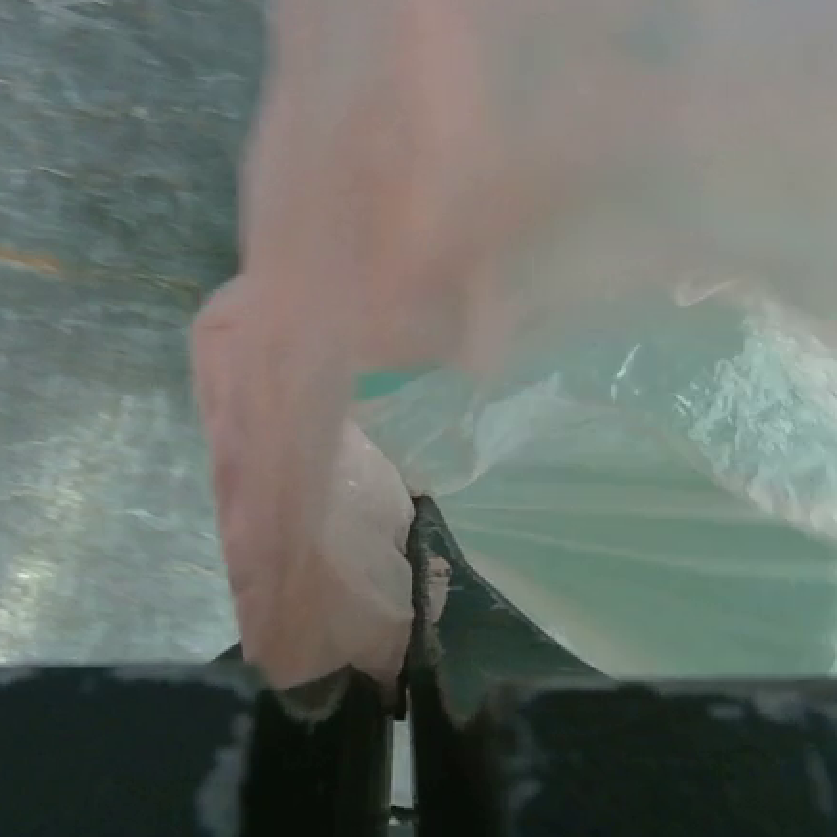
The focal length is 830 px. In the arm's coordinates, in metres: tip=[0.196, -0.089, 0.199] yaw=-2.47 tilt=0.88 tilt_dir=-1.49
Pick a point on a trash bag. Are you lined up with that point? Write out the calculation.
Trash bag: pixel (759, 205)
Going straight down, the gripper lands at: (111, 384)
Gap right in the image ≈ 0.148 m
Gap up in the image ≈ 0.061 m
Image right, in the arm's axes = (cos(yaw), sin(yaw)) = (cos(-2.47), sin(-2.47)) = (-0.783, -0.622)
Image up, in the arm's axes = (-sin(yaw), cos(yaw)) = (0.622, -0.783)
Move = gap right × image right + gap up × image up = 0.148 × (-0.783, -0.622) + 0.061 × (0.622, -0.783) = (-0.078, -0.140) m
Target = tip + move = (0.196, -0.089) + (-0.078, -0.140) = (0.118, -0.229) m
Distance to move = √((-0.078)² + (-0.140)²) = 0.160 m
Lined up (within 0.02 m)? 0.160 ≥ 0.02, so no
